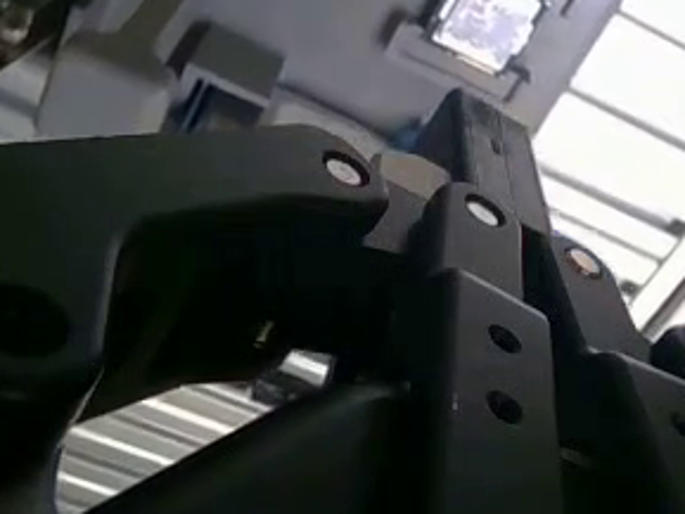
[request] How far is the surface at x=589, y=361 from me, looking through this camera?
Options: 197 mm | 100 mm
[reply] 100 mm
[request] What depth would a depth sensor at the camera report for the surface at x=280, y=508?
Options: 50 mm | 73 mm
[reply] 73 mm
[request] How far would I have to move to get from the surface at x=126, y=278 to the surface at x=254, y=328 in a straight line?
Options: 22 mm | 11 mm
[reply] 22 mm
[request] What's the z-distance of the surface at x=126, y=278 from the camera?
Options: 181 mm | 91 mm | 46 mm
[reply] 91 mm
[request] I'd like to know the distance between the surface at x=589, y=361 and the surface at x=306, y=214.
Options: 12 mm | 34 mm | 20 mm
[reply] 34 mm
[request] How far is the surface at x=335, y=482 located from the surface at x=593, y=512?
Options: 12 mm | 26 mm | 54 mm
[reply] 26 mm
[request] The surface at x=254, y=328 and the surface at x=593, y=512: which is further from the camera?
Options: the surface at x=254, y=328 | the surface at x=593, y=512
[reply] the surface at x=254, y=328
[request] which is nearer, the surface at x=335, y=482 or the surface at x=306, y=214
Options: the surface at x=306, y=214 | the surface at x=335, y=482
[reply] the surface at x=335, y=482
